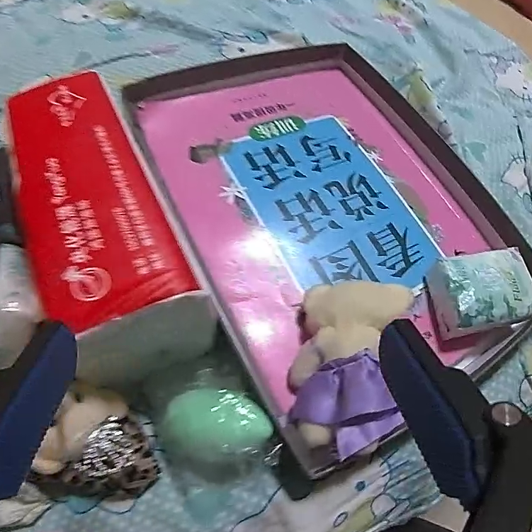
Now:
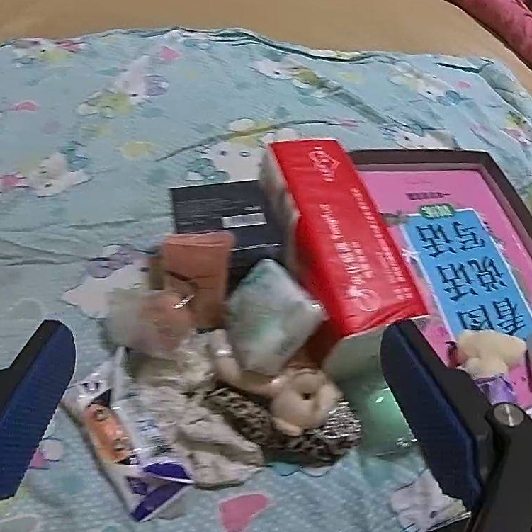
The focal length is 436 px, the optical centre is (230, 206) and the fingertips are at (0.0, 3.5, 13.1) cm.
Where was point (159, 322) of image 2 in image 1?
out of view
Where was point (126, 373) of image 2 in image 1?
out of view
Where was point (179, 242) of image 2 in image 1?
out of view
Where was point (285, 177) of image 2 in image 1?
[14, 135]
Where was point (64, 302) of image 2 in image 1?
out of view
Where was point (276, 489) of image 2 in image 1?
[74, 530]
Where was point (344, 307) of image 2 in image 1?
[62, 298]
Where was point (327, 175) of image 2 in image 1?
[66, 118]
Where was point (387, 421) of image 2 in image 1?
[190, 437]
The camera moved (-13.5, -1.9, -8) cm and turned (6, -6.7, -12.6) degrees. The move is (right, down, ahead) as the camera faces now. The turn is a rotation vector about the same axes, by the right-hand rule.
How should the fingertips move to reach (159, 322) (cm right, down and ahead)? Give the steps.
In image 1: out of view, so can't triangulate
Depth by eye ≈ 27.8 cm
Right of the camera ≈ -4.7 cm
Down from the camera ≈ 7.7 cm
From the fingertips = (right, down, depth) - fingertips = (-4.7, 7.7, 27.8) - (0.0, 3.5, 13.1) = (-4.7, 4.2, 14.7) cm
Between the fingers? no
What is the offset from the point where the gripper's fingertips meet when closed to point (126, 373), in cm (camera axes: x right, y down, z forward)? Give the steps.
In image 1: out of view, so can't triangulate
Depth by eye ≈ 28.6 cm
Right of the camera ≈ -7.4 cm
Down from the camera ≈ 11.8 cm
From the fingertips = (right, down, depth) - fingertips = (-7.4, 11.8, 28.6) - (0.0, 3.5, 13.1) = (-7.4, 8.3, 15.5) cm
Between the fingers? no
